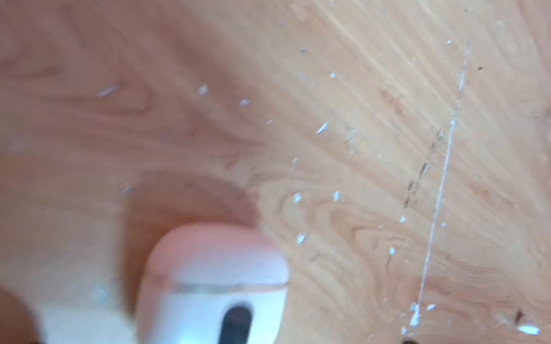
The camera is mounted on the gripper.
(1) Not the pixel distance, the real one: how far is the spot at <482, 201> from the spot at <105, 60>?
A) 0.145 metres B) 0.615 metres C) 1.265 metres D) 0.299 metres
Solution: D
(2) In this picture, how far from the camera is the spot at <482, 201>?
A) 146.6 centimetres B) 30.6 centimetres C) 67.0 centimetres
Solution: B
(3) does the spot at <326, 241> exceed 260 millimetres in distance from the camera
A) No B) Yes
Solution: A
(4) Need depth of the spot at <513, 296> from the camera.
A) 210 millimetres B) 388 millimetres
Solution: B
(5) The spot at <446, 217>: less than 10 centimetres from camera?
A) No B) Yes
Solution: A
